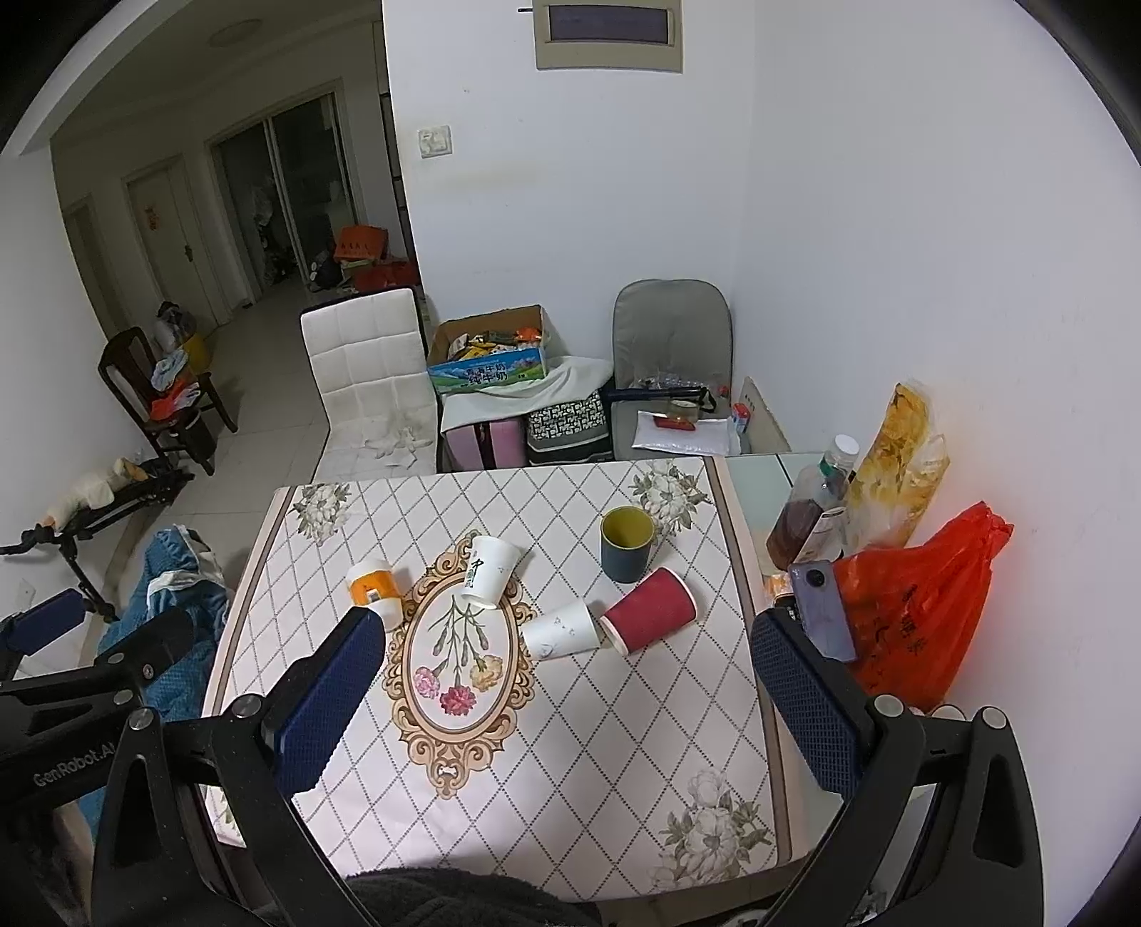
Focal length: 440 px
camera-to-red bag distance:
40.6 centimeters
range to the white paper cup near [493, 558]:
59.7 centimeters
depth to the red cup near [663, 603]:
53.0 centimeters
